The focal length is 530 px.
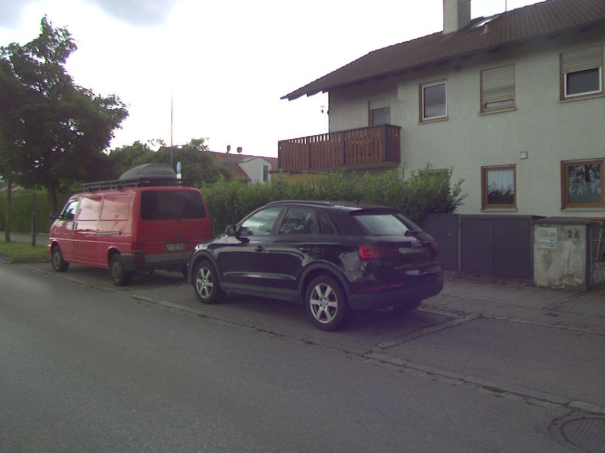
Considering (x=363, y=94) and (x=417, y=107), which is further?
(x=363, y=94)

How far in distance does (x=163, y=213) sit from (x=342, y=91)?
9748 millimetres

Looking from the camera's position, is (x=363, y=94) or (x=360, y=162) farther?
(x=363, y=94)

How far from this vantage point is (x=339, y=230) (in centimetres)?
670

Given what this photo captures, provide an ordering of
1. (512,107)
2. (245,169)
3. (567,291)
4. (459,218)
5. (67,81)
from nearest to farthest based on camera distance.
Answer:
(567,291)
(459,218)
(512,107)
(67,81)
(245,169)

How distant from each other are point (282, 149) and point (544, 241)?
12.7m

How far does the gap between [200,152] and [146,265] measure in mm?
22761

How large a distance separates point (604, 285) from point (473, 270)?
2.30 metres

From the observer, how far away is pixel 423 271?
6485 mm

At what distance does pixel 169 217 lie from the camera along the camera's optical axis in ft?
33.8

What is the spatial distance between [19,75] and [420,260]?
1353 cm

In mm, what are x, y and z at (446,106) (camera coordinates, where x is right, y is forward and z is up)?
(4435, 15885, 3594)

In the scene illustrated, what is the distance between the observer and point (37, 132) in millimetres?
16398

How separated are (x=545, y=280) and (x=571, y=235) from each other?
2.99 ft

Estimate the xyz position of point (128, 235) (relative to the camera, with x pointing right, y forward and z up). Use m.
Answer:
(-3.21, 10.03, -0.15)

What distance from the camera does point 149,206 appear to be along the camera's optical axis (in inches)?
403

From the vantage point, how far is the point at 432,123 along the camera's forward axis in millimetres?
16318

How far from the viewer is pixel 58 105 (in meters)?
15.1

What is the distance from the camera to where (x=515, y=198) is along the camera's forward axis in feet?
55.9

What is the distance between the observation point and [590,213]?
12.8 m

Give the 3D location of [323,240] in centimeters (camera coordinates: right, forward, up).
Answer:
(26, 641, -16)

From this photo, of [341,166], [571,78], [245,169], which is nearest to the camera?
[571,78]

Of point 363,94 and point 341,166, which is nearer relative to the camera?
point 341,166
